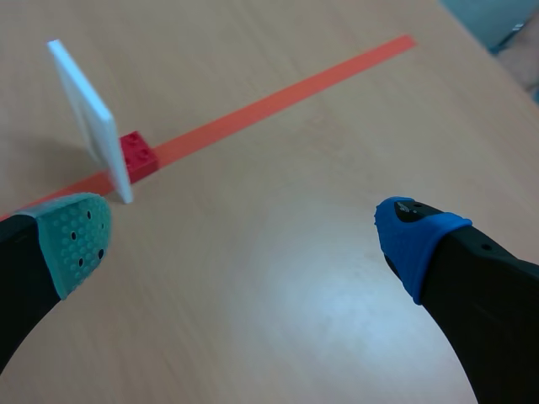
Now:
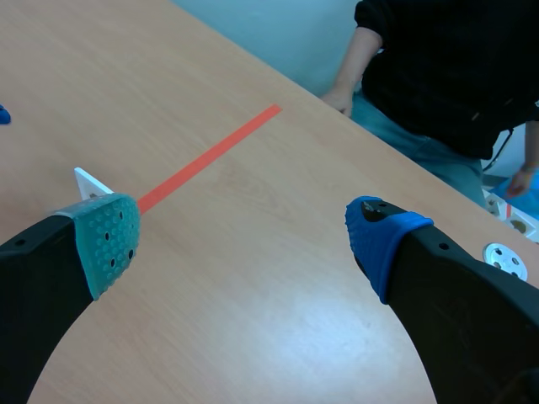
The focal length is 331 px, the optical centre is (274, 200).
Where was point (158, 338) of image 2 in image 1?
[157, 350]
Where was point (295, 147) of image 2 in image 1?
[422, 106]
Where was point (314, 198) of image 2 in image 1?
[433, 191]
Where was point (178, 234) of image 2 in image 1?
[224, 200]
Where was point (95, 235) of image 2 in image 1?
on the gripper
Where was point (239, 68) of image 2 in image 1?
out of view
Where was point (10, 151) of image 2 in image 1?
[33, 30]
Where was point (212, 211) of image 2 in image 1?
[280, 177]
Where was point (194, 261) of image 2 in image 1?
[235, 246]
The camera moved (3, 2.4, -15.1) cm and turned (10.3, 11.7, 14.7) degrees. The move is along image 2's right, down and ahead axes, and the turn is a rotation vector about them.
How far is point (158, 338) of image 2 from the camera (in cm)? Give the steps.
Match in image 1: (157, 350)
Lens distortion: small
With the camera's turn undone = (157, 350) rotated by (-10.3, -11.7, -14.7) degrees = (116, 490)
Disparity in y = 490 - 338 = 152 px
Pixels from centre = 490 - 200 = 290 px
Depth = (focal length * move down - pixels from centre * move ahead) / disparity = (331 * 2.4 - 290 * (-15.1)) / 152 = (794.4 - (-4379)) / 152 = 5173.4 / 152 = 34.0 cm
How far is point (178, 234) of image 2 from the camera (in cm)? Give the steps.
Match in image 1: (224, 200)
Lens distortion: small
With the camera's turn undone = (224, 200) rotated by (-10.3, -11.7, -14.7) degrees = (160, 284)
Disparity in y = 284 - 234 = 50 px
Pixels from centre = 284 - 200 = 84 px
Depth = (focal length * move down - pixels from centre * move ahead) / disparity = (331 * 2.4 - 84 * (-15.1)) / 50 = (794.4 - (-1268.4)) / 50 = 2062.8 / 50 = 41.3 cm
